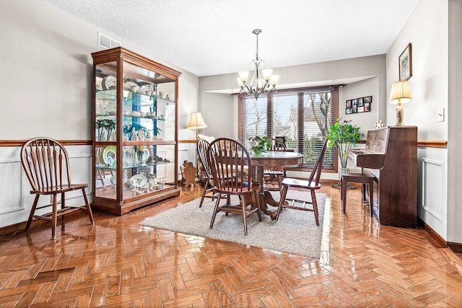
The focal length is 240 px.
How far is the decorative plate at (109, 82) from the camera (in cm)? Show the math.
Edge pixels: (101, 82), (116, 82)
Actual span ≈ 19.9 cm
Span in pixels = 116 - 101 = 15 px
Distance from the camera = focal length × actual span / span in pixels = 240 × 19.9 / 15 = 318.4 cm
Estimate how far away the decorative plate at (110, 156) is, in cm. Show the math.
Edge pixels: (109, 145), (109, 165)
Actual span ≈ 27.0 cm
Span in pixels = 165 - 145 = 20 px
Distance from the camera = focal length × actual span / span in pixels = 240 × 27.0 / 20 = 324.0 cm
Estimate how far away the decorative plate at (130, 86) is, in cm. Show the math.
Edge pixels: (123, 85), (139, 87)
Actual span ≈ 21.0 cm
Span in pixels = √((139 - 123)² + (87 - 85)²) = 16 px
Distance from the camera = focal length × actual span / span in pixels = 240 × 21.0 / 16 = 315.0 cm
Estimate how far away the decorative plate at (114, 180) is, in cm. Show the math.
Edge pixels: (110, 180), (129, 179)
Actual span ≈ 25.5 cm
Span in pixels = √((129 - 110)² + (180 - 179)²) = 19 px
Distance from the camera = focal length × actual span / span in pixels = 240 × 25.5 / 19 = 322.1 cm
